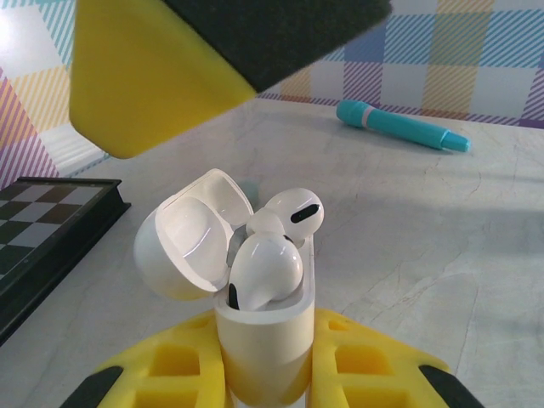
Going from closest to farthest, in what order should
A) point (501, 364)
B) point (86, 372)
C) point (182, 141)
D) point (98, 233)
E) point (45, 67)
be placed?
point (501, 364), point (86, 372), point (98, 233), point (45, 67), point (182, 141)

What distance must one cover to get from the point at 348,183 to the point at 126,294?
12.35 inches

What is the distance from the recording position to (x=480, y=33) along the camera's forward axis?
0.582 m

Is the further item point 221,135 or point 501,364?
point 221,135

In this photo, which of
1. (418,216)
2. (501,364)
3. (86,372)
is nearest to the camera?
(501,364)

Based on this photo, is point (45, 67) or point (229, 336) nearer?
point (229, 336)

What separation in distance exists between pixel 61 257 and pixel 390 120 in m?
0.518

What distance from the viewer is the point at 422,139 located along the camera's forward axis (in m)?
0.526

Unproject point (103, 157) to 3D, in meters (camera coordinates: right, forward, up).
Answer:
(-0.322, 0.652, 0.093)

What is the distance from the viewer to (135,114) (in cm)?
6.5

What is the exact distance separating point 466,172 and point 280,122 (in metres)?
0.356

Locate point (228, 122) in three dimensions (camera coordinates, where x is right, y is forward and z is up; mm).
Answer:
(-83, 714, 176)

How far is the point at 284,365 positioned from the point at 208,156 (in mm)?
546

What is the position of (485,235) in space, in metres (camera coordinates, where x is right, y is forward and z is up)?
(0.235, 0.355, -0.033)

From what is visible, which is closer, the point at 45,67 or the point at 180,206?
the point at 180,206

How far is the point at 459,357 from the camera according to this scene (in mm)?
252

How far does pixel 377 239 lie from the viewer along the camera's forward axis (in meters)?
0.369

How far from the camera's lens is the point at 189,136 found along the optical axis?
67.4 centimetres

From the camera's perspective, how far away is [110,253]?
39.9 centimetres

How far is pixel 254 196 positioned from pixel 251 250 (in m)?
0.386

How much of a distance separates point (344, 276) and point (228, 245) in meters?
0.271

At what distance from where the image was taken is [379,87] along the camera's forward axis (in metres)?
0.729

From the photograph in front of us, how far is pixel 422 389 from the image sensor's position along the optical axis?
55 millimetres
